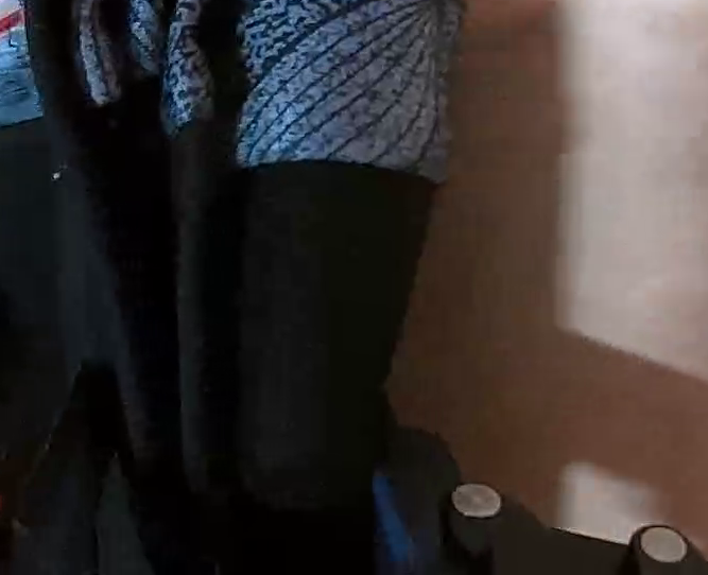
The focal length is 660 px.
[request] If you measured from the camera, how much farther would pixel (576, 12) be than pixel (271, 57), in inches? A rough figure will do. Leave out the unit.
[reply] 2
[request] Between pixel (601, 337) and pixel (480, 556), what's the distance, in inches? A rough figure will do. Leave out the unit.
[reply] 3
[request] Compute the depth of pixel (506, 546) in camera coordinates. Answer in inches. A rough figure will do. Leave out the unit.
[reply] 3
